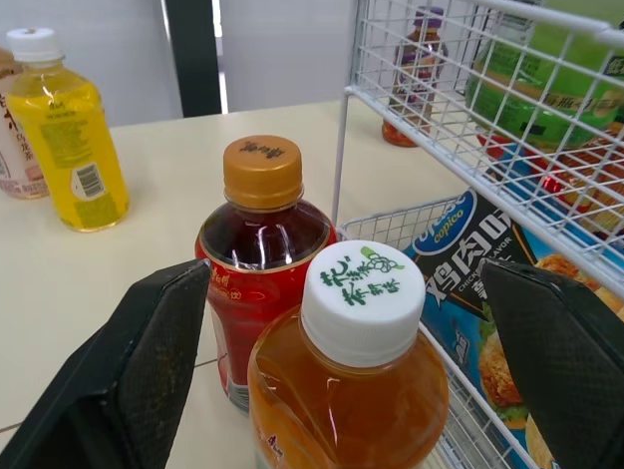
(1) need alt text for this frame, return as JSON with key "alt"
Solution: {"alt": "Black gripper fingers on either side of bottled drinks on a pale table, beside a white wire rack of packaged food"}
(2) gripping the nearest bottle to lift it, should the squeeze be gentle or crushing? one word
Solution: Gentle
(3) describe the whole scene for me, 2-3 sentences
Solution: A black two-fingered gripper is reaching toward bottled drinks on a pale tabletop. A white wire rack on the right holds colourful food packages, including a blue and black one with Chinese text and pictures of fried food. More bottles stand further back, including a yellow one on the left.
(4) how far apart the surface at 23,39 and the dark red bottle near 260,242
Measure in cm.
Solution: About 25.6 centimeters
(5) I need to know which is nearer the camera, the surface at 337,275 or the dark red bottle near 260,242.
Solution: The surface at 337,275
